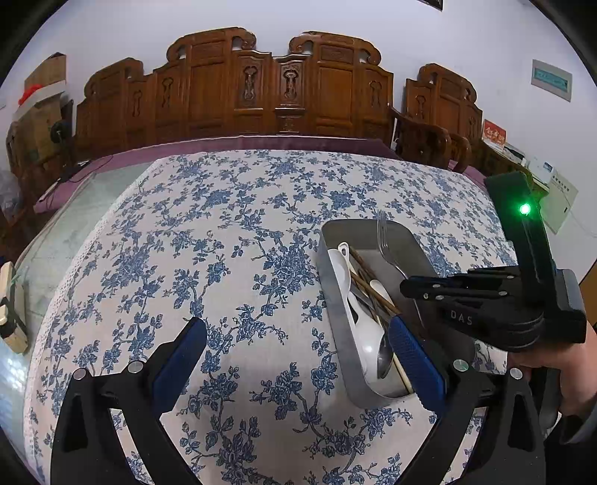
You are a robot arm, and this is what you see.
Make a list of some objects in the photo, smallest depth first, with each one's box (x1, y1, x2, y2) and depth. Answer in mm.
- metal spoon: [377, 333, 394, 379]; 187 mm
- gray metal tray: [316, 219, 474, 409]; 294 mm
- floral tablecloth: [24, 150, 514, 485]; 312 mm
- carved wooden sofa: [76, 27, 451, 166]; 927 mm
- carved wooden sofa: [403, 63, 482, 173]; 1010 mm

